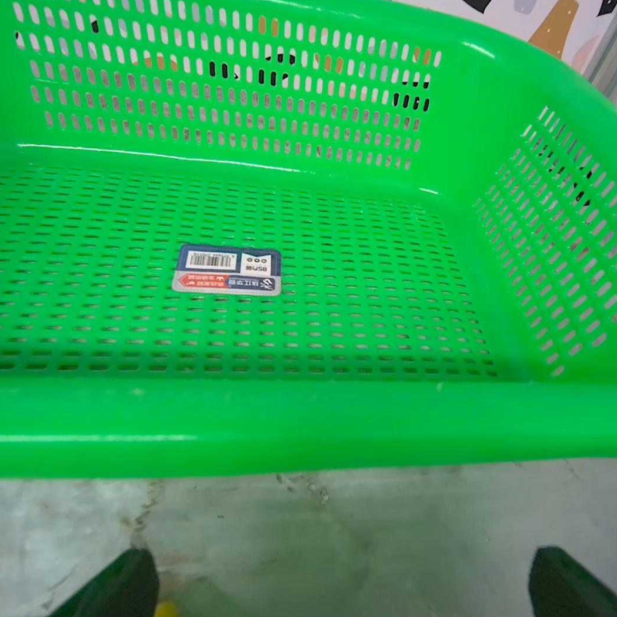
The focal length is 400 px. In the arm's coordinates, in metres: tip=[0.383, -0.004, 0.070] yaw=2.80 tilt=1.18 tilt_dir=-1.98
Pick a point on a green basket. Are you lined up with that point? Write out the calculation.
Green basket: pixel (528, 302)
Spot straight below the gripper: (321, 612)
Offset right in the picture: about 0.107 m
Offset up in the picture: about 0.138 m
Picture right, in the arm's axes = (cos(yaw), sin(yaw)) = (cos(2.80), sin(2.80)) = (-0.942, 0.335)
Picture up, in the arm's axes = (-sin(yaw), cos(yaw)) = (-0.335, -0.942)
Move = offset right * picture right + offset up * picture up = 0.107 * (-0.942, 0.335) + 0.138 * (-0.335, -0.942) = (-0.147, -0.094) m
New position = tip + move = (0.383, -0.004) + (-0.147, -0.094) = (0.236, -0.098) m
Length of the move = sqrt((-0.147)^2 + (-0.094)^2) = 0.174 m
Lined up (within 0.02 m)? 0.174 >= 0.02, so no
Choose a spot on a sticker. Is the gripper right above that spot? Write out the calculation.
Sticker: pixel (214, 269)
Spot straight below the gripper: (321, 612)
Offset right in the picture: about -0.067 m
Offset up in the picture: about 0.143 m
Picture right, in the arm's axes = (cos(yaw), sin(yaw)) = (cos(2.80), sin(2.80)) = (-0.942, 0.335)
Picture up, in the arm's axes = (-sin(yaw), cos(yaw)) = (-0.335, -0.942)
Move = offset right * picture right + offset up * picture up = -0.067 * (-0.942, 0.335) + 0.143 * (-0.335, -0.942) = (0.015, -0.157) m
New position = tip + move = (0.383, -0.004) + (0.015, -0.157) = (0.398, -0.161) m
Length of the move = sqrt(0.015^2 + (-0.157)^2) = 0.158 m
Lined up (within 0.02 m)? 0.158 >= 0.02, so no
